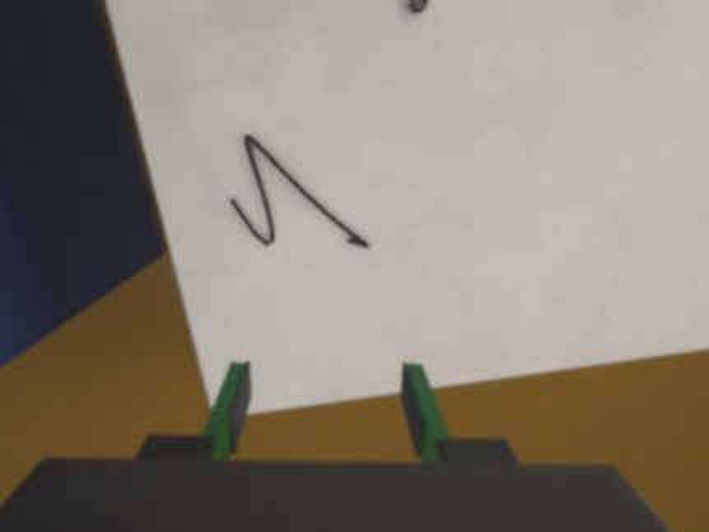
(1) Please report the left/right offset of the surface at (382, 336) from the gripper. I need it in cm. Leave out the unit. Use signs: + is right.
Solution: 4.1
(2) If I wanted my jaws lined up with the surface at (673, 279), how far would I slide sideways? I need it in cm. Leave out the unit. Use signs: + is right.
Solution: 24.2
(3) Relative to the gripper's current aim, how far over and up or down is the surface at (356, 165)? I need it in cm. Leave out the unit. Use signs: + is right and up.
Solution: [1.9, 4.3]
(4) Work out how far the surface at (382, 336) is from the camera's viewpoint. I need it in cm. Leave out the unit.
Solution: 37.0
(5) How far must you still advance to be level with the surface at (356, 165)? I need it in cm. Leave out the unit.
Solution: 21.6
